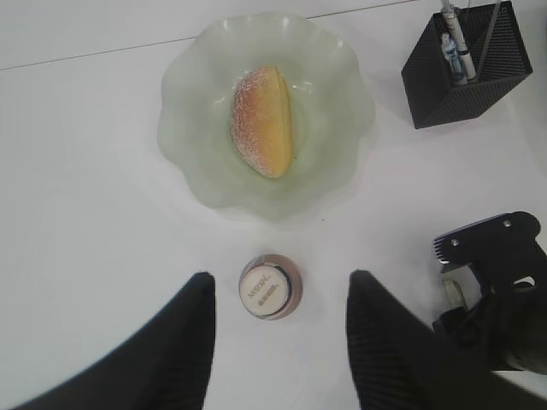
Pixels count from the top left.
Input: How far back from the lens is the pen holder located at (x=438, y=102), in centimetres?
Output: about 39.8 centimetres
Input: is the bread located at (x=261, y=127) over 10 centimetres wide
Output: no
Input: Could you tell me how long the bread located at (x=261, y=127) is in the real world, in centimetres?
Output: about 11.1 centimetres
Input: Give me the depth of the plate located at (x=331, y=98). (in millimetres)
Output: about 460 millimetres
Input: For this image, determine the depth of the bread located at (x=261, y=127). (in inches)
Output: about 16.2 inches
